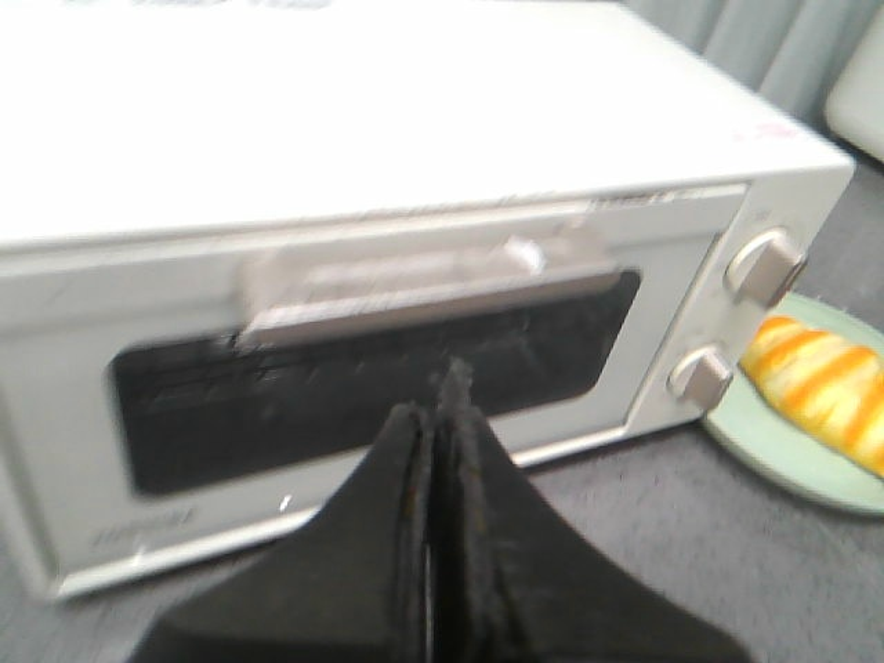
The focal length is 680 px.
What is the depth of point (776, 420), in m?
0.454
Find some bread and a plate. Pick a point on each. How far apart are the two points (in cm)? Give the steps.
Bread: pixel (821, 379), depth: about 43.5 cm
Plate: pixel (778, 449), depth: about 43.3 cm
Difference across the image: about 5.3 cm
Depth difference = 43.5 - 43.3 = 0.2 cm
Straight-line distance = sqrt(difference across the image^2 + depth difference^2) = sqrt(5.3^2 + 0.2^2) = 5.3 cm
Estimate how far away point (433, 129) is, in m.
0.262
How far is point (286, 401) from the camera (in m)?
0.266
